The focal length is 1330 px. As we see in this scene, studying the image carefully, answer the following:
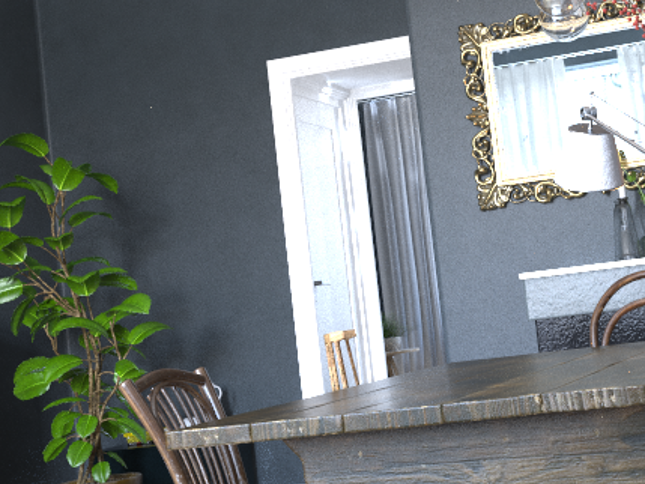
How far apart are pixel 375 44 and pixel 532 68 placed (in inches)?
63.2

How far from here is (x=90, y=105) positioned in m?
7.46

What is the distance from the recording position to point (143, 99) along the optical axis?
289 inches

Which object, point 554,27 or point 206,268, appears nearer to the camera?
point 554,27

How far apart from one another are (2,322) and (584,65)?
3.36m

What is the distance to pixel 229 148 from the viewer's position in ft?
23.4

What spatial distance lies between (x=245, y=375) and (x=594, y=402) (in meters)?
5.19

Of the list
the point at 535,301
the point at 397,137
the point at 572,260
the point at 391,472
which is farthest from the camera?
the point at 397,137

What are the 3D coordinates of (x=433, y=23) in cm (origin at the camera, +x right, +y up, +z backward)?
(46, 91, -552)

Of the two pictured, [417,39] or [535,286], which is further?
[417,39]

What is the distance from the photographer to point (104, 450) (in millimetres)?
6837

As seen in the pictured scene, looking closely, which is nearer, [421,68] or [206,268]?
[421,68]

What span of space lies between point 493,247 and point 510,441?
10.6 ft

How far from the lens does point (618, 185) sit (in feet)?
7.03

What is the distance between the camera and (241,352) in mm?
7090

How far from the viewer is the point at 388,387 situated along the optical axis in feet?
9.21

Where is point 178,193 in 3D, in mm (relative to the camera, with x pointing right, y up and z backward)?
(-762, 264, -7248)

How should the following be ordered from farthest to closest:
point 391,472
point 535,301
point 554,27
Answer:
point 535,301 → point 554,27 → point 391,472

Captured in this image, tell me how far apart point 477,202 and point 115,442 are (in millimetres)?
2875

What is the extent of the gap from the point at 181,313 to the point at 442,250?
2.16 metres

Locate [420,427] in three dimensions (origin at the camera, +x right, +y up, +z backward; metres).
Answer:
(0.17, -0.31, -2.26)

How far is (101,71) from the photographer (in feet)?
24.4

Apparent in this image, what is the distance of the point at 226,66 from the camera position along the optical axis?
282 inches
